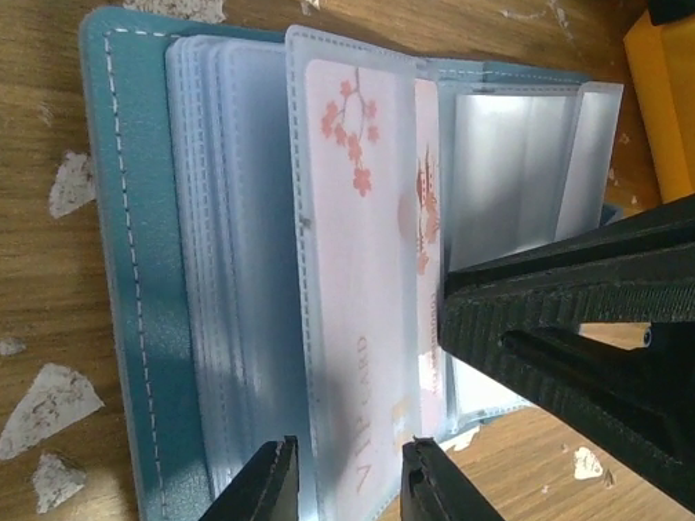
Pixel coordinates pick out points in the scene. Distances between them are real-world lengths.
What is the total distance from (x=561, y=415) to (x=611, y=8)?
14.9 centimetres

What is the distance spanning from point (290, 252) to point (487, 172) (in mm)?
67

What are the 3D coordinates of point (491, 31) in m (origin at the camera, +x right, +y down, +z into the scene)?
(0.041, -0.065, 0.154)

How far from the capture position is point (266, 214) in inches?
3.95

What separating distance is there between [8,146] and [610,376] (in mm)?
139

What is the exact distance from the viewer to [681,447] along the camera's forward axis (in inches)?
4.67

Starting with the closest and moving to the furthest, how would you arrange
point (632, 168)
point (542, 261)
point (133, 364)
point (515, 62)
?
point (133, 364) < point (542, 261) < point (515, 62) < point (632, 168)

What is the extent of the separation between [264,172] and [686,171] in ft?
0.558

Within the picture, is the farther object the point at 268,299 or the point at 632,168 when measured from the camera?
the point at 632,168

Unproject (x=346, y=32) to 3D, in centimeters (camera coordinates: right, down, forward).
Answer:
(0.0, -5.1, 12.3)

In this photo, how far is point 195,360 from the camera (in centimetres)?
9.9

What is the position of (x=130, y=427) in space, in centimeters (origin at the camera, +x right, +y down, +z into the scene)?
(-3.9, 3.0, 9.7)

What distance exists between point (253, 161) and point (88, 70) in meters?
0.029

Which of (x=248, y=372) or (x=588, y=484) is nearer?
(x=248, y=372)

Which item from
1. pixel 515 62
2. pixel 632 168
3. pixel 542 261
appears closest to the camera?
pixel 542 261

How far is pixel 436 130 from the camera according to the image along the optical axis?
0.127 metres

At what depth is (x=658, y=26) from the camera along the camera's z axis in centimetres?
18.1

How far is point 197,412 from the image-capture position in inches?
3.96

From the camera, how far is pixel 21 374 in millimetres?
88

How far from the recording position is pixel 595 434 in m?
0.125

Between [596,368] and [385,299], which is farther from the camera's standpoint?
[596,368]

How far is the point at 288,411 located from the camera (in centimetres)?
10.9

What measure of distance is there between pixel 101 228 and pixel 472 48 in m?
0.109
